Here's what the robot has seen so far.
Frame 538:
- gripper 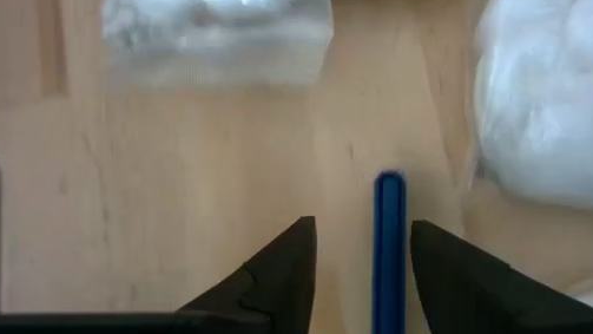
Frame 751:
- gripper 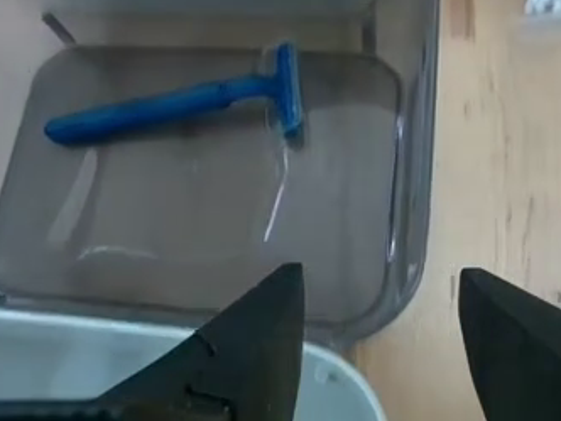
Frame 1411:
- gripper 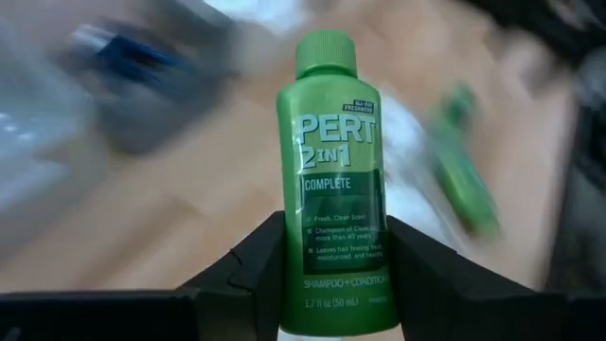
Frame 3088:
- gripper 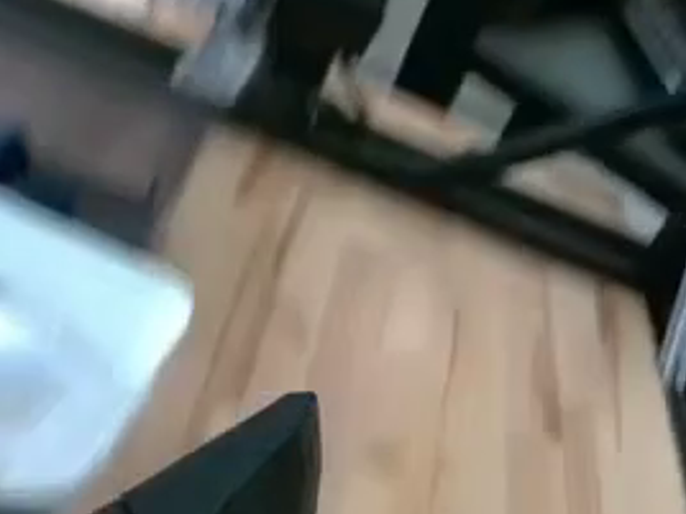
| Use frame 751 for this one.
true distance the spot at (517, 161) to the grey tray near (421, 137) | 4.0 cm. |
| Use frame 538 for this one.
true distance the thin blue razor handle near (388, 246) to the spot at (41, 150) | 13.4 cm. |
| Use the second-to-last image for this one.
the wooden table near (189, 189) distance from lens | 27.2 cm. |
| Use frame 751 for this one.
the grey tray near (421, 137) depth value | 22.6 cm. |
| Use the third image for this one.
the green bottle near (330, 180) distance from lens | 8.6 cm. |
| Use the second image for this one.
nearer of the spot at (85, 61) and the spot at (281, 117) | The spot at (281, 117). |
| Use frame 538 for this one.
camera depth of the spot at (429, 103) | 12.7 cm. |
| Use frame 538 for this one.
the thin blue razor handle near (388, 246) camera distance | 12.2 cm. |
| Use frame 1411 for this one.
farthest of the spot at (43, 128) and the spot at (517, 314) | The spot at (43, 128). |
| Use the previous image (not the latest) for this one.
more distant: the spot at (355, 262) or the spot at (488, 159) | The spot at (488, 159). |
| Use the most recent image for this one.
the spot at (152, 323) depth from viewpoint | 41.2 cm. |
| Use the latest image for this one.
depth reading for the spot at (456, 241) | 68.6 cm. |
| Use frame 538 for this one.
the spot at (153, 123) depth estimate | 14.6 cm. |
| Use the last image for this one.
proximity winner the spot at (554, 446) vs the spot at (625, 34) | The spot at (554, 446). |
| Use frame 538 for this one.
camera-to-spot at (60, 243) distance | 14.6 cm. |
